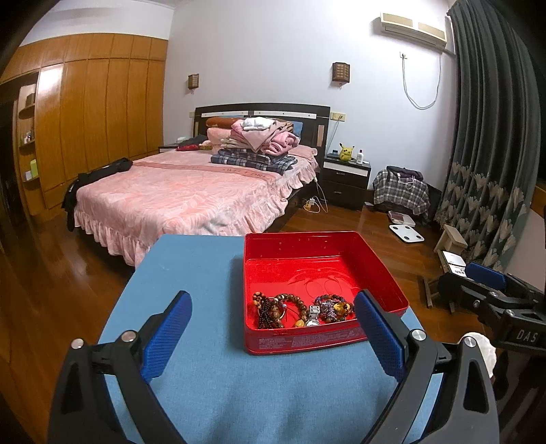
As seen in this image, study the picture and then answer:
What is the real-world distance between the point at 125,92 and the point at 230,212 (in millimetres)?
3088

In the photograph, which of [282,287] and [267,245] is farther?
[267,245]

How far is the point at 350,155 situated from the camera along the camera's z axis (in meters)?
1.898

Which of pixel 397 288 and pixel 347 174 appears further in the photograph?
pixel 347 174

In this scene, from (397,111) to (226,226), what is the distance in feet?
7.261

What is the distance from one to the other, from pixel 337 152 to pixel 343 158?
305 millimetres

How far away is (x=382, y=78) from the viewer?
161.1cm

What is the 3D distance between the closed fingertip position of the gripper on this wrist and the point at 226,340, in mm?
211

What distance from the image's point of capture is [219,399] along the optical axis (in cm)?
19.8

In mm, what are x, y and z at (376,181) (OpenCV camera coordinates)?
(1093, -542, 1987)

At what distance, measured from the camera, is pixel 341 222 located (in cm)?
180.7

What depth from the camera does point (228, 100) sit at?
2.399m

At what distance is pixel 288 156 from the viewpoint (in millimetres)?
1531

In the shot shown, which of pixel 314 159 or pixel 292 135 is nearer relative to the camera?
pixel 292 135

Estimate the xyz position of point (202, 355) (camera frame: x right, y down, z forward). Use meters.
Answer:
(-0.102, 0.177, 0.254)

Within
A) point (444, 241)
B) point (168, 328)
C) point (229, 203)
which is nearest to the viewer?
point (168, 328)

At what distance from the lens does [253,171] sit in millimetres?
1340

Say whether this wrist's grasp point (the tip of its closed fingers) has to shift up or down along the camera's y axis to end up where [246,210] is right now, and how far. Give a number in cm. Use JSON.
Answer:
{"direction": "up", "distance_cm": 14.5}

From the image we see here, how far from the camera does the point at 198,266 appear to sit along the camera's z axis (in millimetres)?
427

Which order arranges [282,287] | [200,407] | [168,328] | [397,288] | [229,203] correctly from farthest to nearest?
[229,203] > [282,287] > [397,288] > [200,407] > [168,328]

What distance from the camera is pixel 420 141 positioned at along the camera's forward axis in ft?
5.764

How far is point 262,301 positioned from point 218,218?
1.888ft

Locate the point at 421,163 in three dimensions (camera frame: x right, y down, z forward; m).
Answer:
(1.691, -0.796, 1.852)

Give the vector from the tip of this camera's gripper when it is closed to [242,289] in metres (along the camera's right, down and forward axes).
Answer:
(-0.057, 0.071, 0.251)

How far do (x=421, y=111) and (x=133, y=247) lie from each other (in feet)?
9.164

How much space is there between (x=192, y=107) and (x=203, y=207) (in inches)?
107.78

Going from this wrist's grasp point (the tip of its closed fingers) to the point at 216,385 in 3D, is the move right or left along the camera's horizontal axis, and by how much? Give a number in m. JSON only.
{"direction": "left", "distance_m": 0.074}
